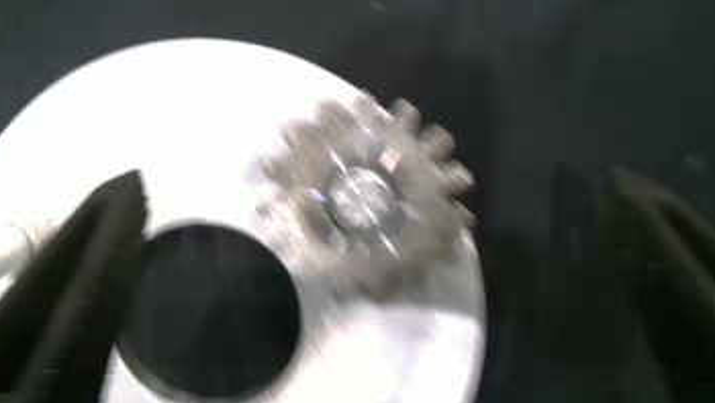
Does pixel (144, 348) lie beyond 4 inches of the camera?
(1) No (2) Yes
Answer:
2
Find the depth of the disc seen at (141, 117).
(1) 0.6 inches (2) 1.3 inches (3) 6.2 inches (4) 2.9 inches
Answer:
3
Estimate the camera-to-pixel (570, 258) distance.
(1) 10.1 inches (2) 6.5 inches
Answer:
2
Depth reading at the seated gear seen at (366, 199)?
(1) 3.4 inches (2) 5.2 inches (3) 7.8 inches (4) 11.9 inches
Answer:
2
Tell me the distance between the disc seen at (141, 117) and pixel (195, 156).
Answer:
0.6 inches
